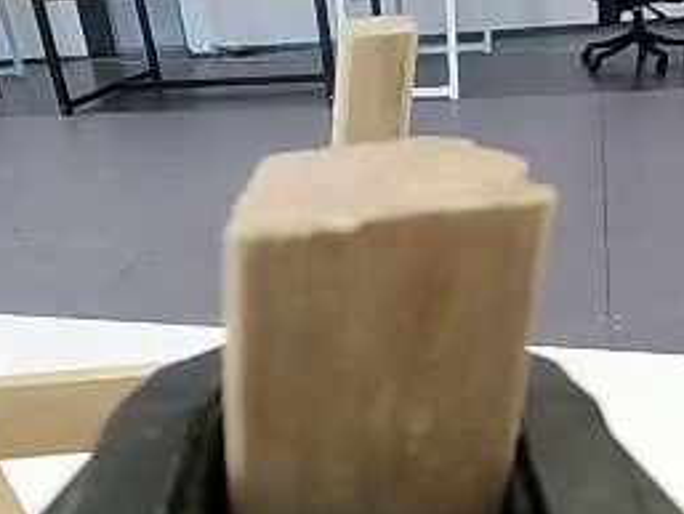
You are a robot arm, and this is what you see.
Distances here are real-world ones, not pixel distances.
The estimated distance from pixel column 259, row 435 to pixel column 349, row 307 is 14 mm.
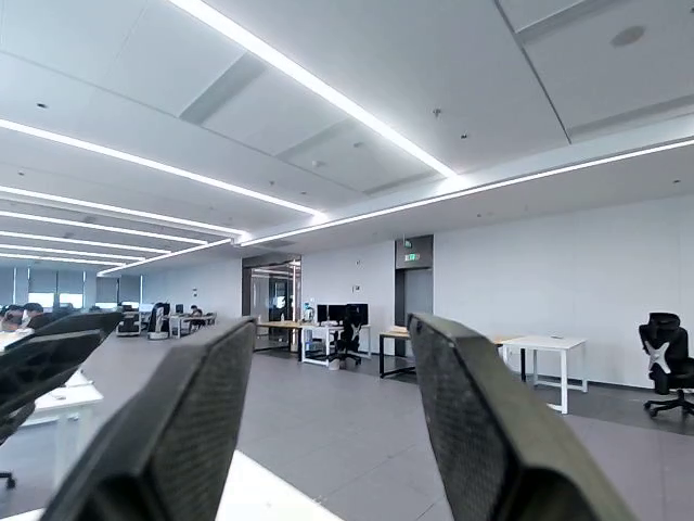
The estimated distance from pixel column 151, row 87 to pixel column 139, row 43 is 341 mm.
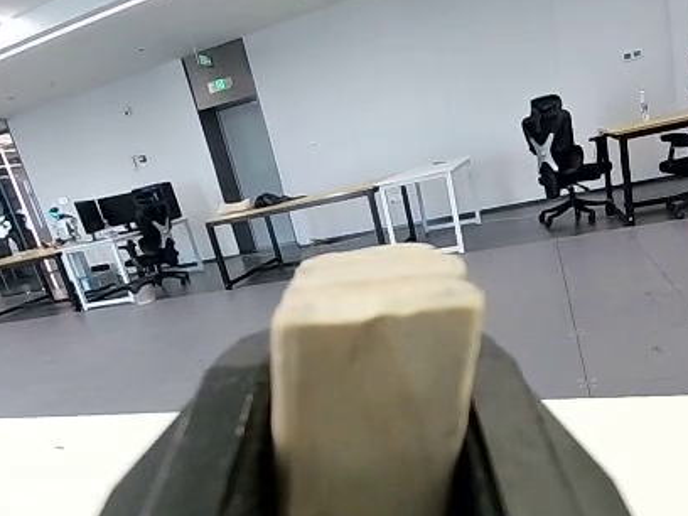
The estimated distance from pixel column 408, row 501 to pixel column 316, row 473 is 13 mm.
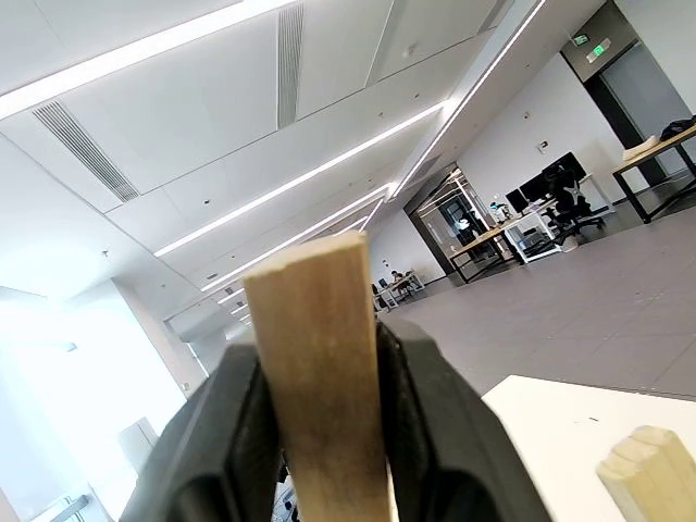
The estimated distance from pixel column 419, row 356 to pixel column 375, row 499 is 39 mm.
